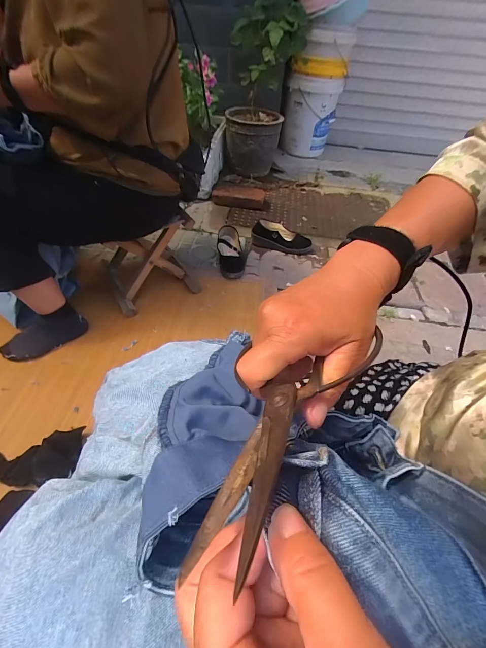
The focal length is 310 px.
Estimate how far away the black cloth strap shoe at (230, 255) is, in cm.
108.3
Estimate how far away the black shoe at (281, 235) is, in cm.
118.6
